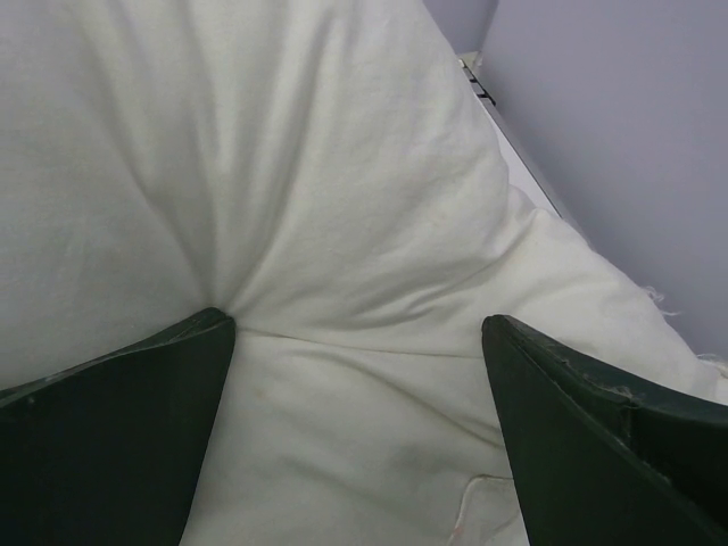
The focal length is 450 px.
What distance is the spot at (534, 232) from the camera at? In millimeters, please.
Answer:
173 mm.
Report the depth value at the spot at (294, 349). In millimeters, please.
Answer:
153 mm.
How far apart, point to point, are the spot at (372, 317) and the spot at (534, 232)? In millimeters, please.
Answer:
73 mm.
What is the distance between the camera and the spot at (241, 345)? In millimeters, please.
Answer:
153 mm.
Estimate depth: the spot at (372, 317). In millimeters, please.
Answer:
152 mm.
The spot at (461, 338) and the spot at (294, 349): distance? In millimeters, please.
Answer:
58 mm.
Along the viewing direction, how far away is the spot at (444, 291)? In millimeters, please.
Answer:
156 mm.
